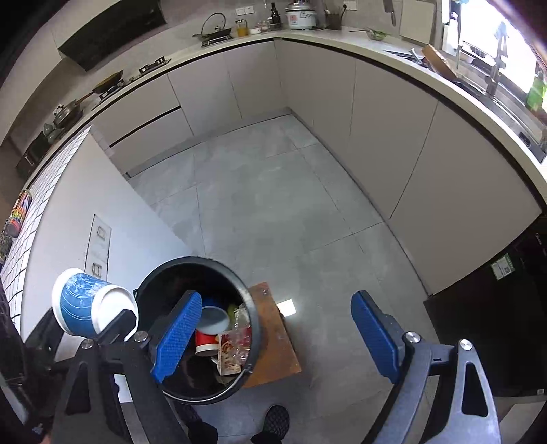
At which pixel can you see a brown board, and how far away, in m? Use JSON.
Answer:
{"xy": [274, 345], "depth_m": 0.469}

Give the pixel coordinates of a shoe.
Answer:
(275, 420)

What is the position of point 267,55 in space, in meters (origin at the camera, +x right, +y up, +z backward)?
(-0.061, 1.381, -1.170)

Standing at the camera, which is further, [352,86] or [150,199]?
[150,199]

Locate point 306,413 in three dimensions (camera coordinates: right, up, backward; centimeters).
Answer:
(13.9, -77.9, -66.7)

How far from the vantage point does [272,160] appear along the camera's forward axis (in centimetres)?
143.0

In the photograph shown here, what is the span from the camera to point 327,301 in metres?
0.920

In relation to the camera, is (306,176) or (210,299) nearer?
(210,299)

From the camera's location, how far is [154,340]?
0.067m

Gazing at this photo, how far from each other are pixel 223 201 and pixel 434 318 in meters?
1.380

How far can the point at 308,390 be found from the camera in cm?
72.6

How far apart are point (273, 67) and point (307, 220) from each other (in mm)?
1279

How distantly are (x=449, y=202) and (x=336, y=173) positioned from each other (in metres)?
0.837

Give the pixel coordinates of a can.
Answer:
(19, 212)

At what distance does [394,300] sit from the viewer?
866mm

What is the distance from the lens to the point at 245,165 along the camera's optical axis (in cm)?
144.1

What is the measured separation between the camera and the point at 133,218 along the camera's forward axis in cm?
59.4

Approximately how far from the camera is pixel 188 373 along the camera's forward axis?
14.11 inches

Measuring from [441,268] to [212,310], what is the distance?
87.4 centimetres

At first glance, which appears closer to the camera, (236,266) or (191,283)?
(191,283)
